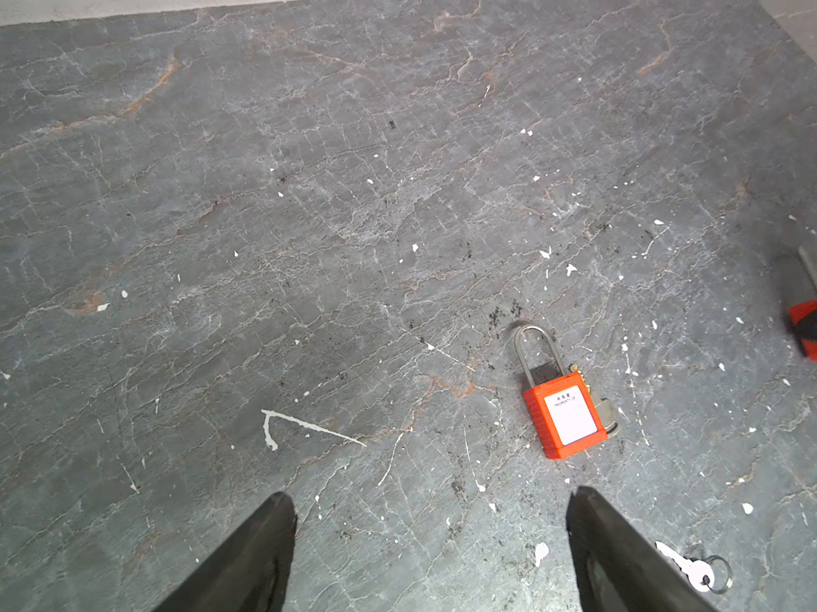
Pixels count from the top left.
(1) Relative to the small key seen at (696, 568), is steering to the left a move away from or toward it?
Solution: away from
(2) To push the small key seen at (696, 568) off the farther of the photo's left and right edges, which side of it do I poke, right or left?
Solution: right
